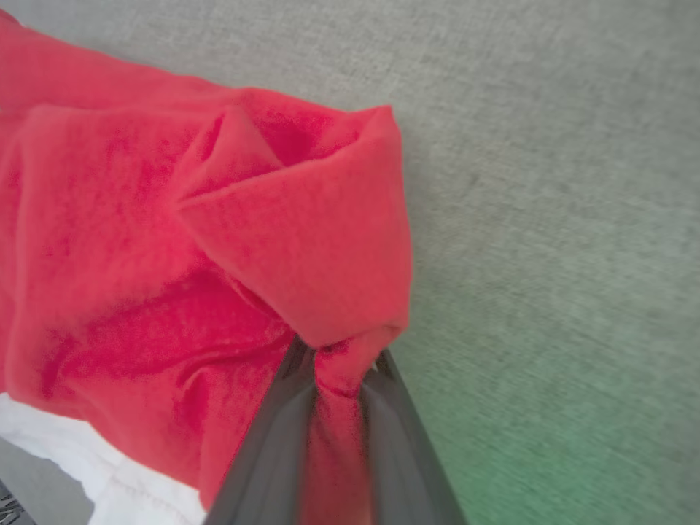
<question>Where along the depth axis is the point at <420, 348>, counting from the camera? Report lengths in millimeters.</question>
<answer>105 mm.</answer>
<question>Depth reading at the point at <355, 413>? Report lengths in millimeters.</question>
<answer>72 mm.</answer>
<question>From this vantage point, how far off is the point at <539, 180>? Report lengths in millimeters.</question>
<answer>103 mm.</answer>
<question>What depth does the camera see the point at <495, 144> at? Report lengths in millimeters.</question>
<answer>107 mm.</answer>
<question>What's the camera's distance to the point at <491, 130>? Report lengths in millimeters.</question>
<answer>108 mm.</answer>
<question>I'm wondering how far the point at <355, 413> is from the point at <491, 130>. Report lengths in millimeters.</question>
<answer>88 mm.</answer>
<question>Estimate the camera's range to the point at <390, 73>. Report lengths in millimeters.</question>
<answer>119 mm.</answer>
<question>distance camera the point at <631, 30>
Report lengths in millimeters.</question>
<answer>103 mm.</answer>
